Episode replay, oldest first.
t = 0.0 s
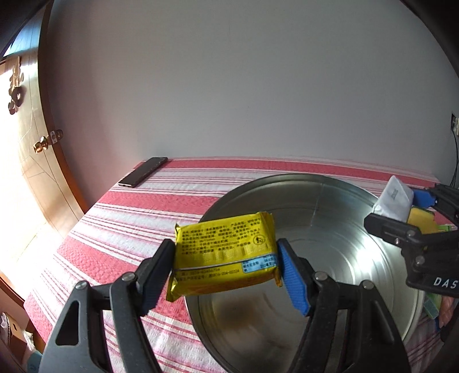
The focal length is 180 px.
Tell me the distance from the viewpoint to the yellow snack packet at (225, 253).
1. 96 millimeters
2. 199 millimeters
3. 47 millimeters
1
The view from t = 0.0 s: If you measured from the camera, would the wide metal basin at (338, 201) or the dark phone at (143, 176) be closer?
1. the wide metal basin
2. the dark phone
1
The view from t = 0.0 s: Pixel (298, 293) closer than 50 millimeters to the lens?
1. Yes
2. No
2
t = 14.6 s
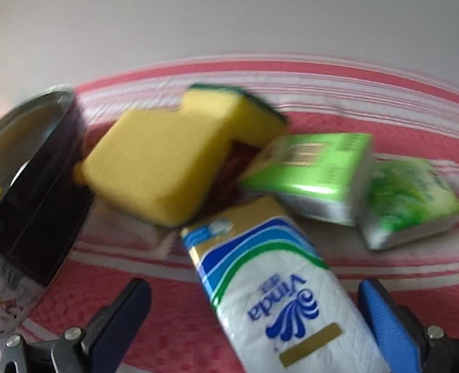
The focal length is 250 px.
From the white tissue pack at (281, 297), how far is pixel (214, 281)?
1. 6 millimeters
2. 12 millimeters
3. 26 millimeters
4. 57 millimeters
3
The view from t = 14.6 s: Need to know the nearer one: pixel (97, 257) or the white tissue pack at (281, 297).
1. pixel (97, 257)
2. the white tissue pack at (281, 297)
2
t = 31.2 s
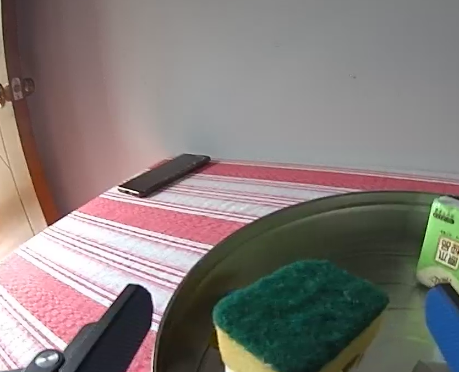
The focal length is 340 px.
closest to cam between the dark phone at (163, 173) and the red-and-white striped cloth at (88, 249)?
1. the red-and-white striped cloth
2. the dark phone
1
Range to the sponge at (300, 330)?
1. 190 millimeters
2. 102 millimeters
2
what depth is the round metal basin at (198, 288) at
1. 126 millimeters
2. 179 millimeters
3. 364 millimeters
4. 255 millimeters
2
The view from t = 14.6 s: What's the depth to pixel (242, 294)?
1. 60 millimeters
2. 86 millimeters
2
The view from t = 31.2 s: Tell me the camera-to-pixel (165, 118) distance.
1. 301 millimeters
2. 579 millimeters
2
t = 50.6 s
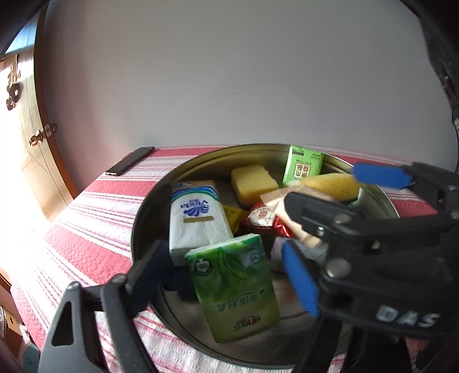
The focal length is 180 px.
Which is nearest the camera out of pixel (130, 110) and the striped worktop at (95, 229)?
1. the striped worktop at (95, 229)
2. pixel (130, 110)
1
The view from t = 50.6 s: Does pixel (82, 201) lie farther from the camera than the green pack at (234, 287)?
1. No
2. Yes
2
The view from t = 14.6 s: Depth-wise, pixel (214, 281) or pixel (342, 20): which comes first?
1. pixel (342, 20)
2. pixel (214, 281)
2
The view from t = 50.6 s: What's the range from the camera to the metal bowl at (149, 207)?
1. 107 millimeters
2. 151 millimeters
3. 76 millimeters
2
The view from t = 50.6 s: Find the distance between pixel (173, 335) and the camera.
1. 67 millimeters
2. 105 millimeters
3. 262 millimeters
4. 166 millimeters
2
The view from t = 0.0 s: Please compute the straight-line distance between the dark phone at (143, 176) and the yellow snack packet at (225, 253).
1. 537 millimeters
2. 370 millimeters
2
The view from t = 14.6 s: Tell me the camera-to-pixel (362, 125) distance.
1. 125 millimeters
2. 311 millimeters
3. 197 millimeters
3
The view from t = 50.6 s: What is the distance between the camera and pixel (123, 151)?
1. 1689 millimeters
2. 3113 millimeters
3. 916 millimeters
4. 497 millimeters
4
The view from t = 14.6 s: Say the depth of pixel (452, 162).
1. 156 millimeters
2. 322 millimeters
1
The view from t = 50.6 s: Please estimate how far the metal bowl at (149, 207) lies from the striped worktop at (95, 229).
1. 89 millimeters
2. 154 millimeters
2
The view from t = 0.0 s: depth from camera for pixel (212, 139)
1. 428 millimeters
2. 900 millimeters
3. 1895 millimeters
1
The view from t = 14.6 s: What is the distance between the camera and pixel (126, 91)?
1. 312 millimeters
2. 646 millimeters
1
